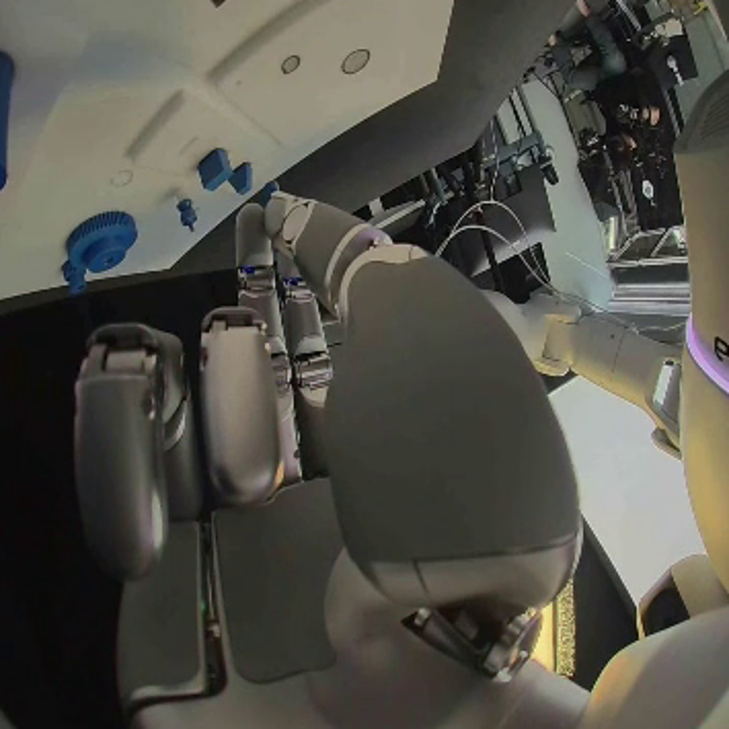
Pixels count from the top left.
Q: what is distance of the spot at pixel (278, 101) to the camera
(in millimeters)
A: Approx. 142 millimeters.
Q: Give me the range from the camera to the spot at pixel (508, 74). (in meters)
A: Approx. 0.255 meters.
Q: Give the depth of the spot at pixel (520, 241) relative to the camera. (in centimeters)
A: Approx. 135.9 centimeters.
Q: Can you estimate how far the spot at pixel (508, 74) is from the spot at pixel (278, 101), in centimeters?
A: Approx. 32.4 centimeters.
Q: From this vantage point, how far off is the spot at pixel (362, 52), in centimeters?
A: Approx. 13.2 centimeters.
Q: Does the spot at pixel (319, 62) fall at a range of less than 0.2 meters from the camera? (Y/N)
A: Y.
